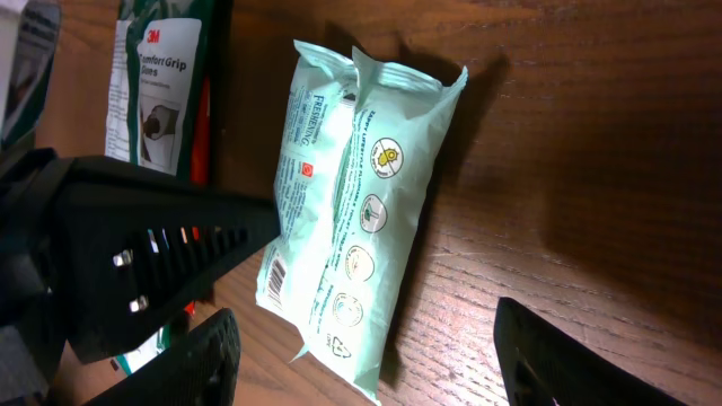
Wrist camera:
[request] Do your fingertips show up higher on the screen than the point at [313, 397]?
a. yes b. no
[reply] a
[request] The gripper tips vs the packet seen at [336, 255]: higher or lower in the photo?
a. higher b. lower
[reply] b
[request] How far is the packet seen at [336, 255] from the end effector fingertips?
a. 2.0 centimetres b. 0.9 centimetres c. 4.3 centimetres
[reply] c
